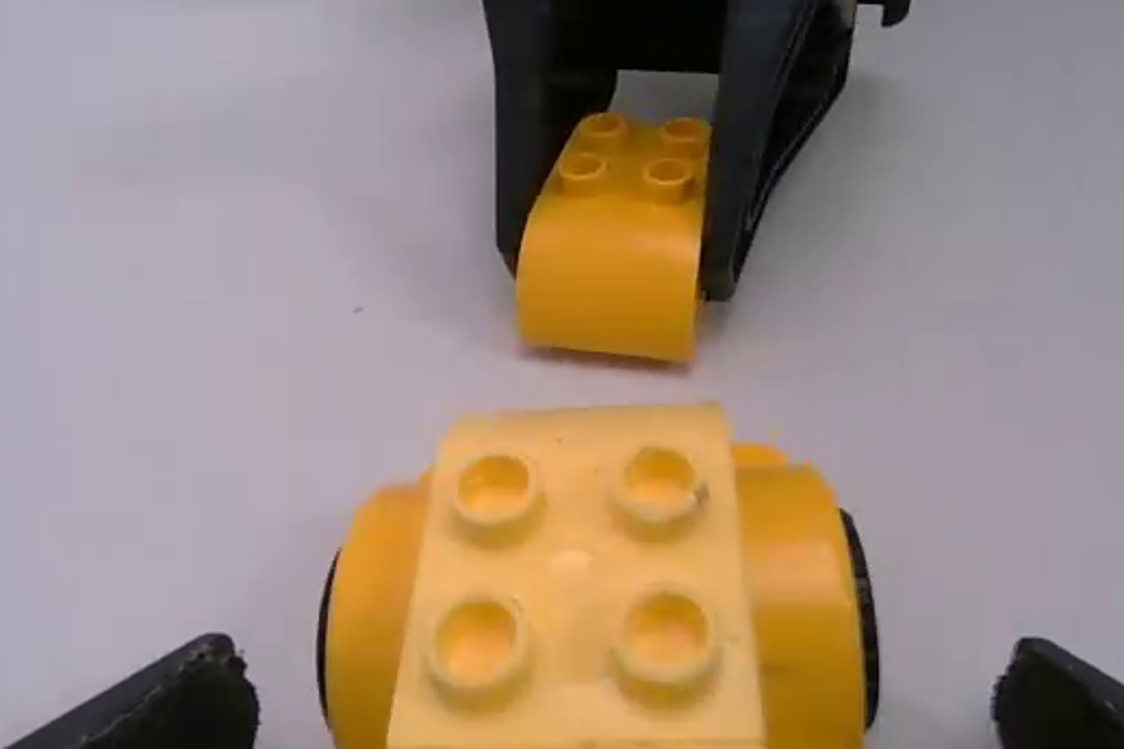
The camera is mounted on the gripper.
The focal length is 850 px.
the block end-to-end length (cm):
5
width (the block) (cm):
3
